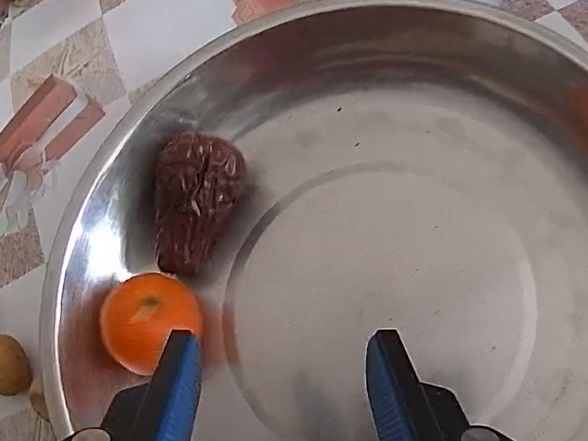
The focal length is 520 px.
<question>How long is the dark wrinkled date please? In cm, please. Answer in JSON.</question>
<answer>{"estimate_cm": 4.9}</answer>
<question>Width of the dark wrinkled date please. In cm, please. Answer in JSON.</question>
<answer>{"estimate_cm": 3.0}</answer>
